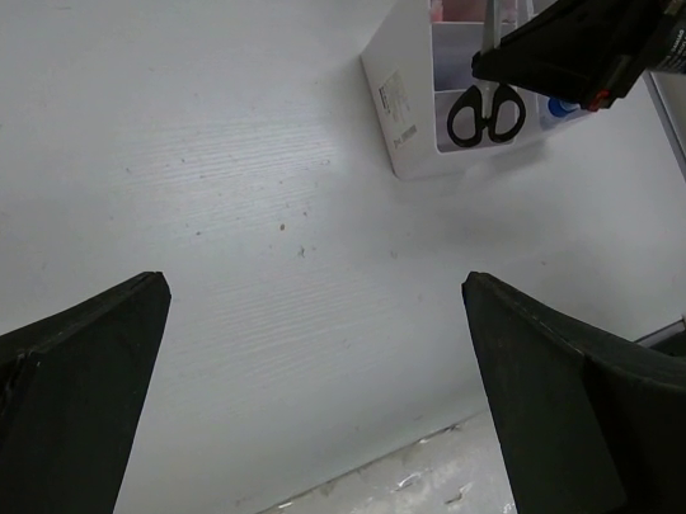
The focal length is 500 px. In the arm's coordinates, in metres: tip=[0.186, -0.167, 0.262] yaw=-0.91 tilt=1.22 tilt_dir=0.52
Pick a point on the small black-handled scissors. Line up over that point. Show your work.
Small black-handled scissors: at (485, 97)
Spot straight below the gripper: (205, 343)
Gap right in the picture ~ 0.190 m
Gap up in the picture ~ 0.189 m
Picture right, in the arm's axes = (cos(yaw), sin(yaw)) = (cos(-0.91), sin(-0.91)) = (0.614, -0.790)
Picture up, in the arm's axes = (-sin(yaw), cos(yaw)) = (0.790, 0.614)
Move = gap right * picture right + gap up * picture up = 0.190 * (0.614, -0.790) + 0.189 * (0.790, 0.614) = (0.266, -0.034) m
New position = tip + move = (0.186, -0.167) + (0.266, -0.034) = (0.452, -0.201) m
Length of the move = sqrt(0.266**2 + (-0.034)**2) = 0.268 m
Lined up to begin with (within 0.02 m)? 0.268 >= 0.02, so no
